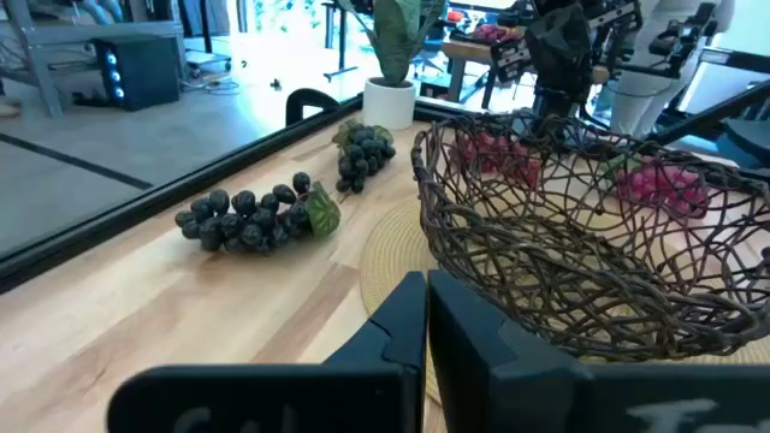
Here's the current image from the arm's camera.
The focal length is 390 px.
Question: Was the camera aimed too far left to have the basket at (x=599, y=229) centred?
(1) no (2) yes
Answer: (2)

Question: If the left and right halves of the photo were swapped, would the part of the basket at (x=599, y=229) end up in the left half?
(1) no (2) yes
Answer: (2)

